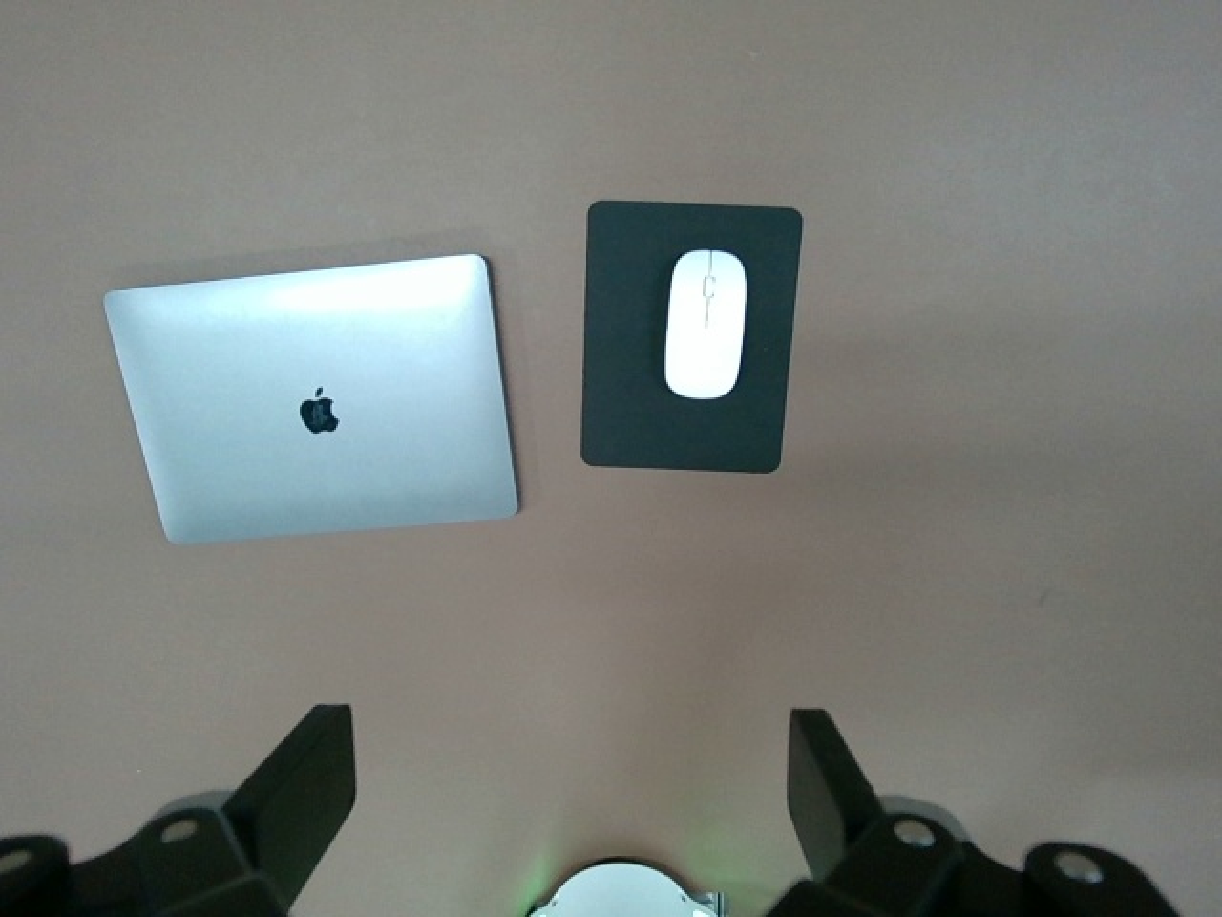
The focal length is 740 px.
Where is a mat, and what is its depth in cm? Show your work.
Location: (631, 383)
Edge pixels: (683, 468), (695, 205)
Span in pixels = √((695 - 683)² + (468 - 205)²) = 263 px
True span ≈ 20.7 cm
Depth = focal length × true span / span in pixels = 740 × 20.7 / 263 = 58.2 cm
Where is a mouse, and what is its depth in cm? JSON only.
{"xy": [703, 323], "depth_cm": 56.1}
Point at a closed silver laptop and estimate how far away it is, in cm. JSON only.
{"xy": [316, 398], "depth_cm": 59.6}
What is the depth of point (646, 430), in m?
0.607
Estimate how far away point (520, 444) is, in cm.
61.0
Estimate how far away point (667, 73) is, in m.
0.538
